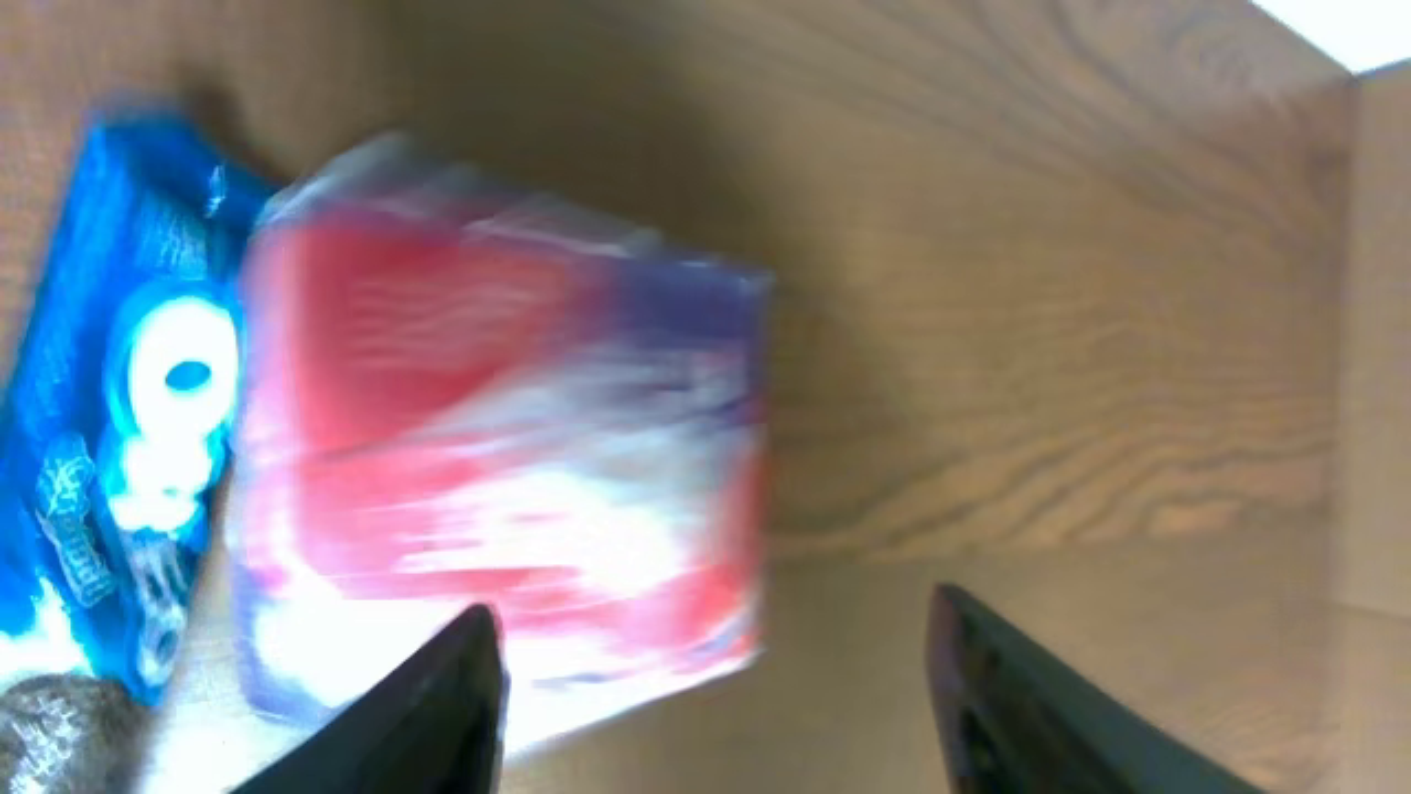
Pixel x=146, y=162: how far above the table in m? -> 0.037 metres
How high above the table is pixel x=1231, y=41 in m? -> 0.000 metres
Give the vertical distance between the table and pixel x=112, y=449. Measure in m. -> 0.033 metres
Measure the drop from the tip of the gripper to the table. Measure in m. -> 0.143 metres
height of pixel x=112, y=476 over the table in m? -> 0.032 metres
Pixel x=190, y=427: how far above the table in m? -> 0.031 metres
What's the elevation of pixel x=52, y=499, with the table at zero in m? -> 0.030 metres
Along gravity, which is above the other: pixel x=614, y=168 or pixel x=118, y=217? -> pixel x=118, y=217
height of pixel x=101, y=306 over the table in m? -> 0.038 metres
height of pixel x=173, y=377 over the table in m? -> 0.034 metres
